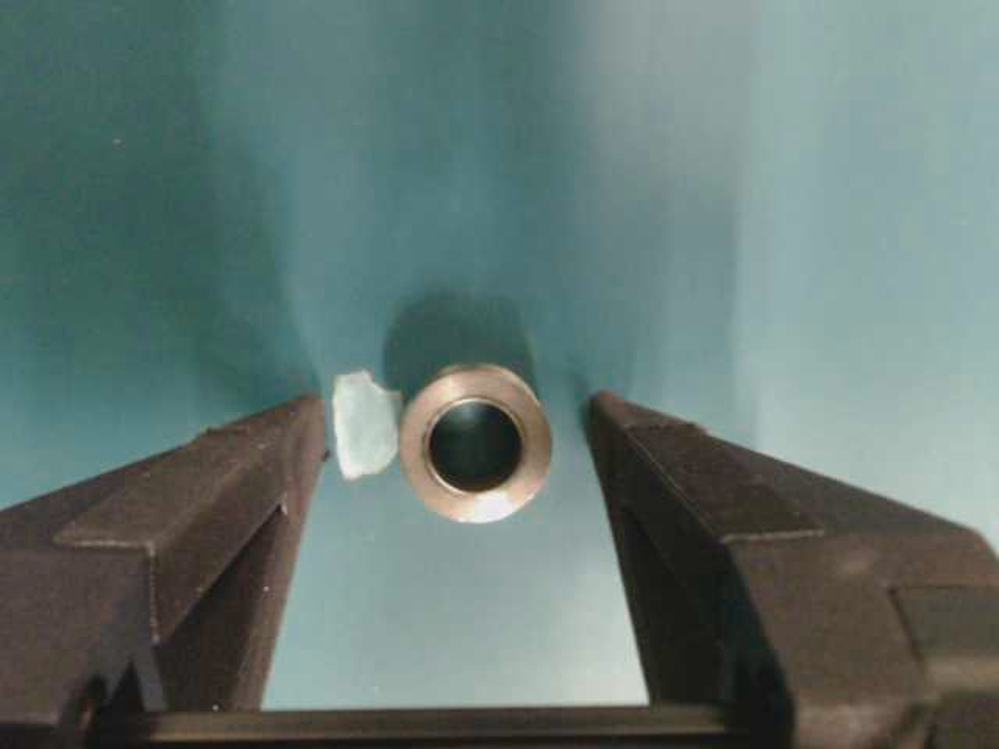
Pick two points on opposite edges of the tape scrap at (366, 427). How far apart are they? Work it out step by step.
True size ≈ 1.8 cm
Opposite edges: (366, 370), (366, 475)
Apparent size = 475 − 370 = 105 px
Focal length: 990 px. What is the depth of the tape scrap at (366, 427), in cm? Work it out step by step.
Distance from the camera = focal length × true size / apparent size = 990 × 1.8 / 105 = 17.0 cm
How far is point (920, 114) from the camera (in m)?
0.16
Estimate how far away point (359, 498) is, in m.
0.17
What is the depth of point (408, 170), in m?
0.16
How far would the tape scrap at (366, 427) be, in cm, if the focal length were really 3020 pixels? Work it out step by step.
Distance from the camera = focal length × true size / apparent size = 3020 × 1.8 / 105 = 51.8 cm
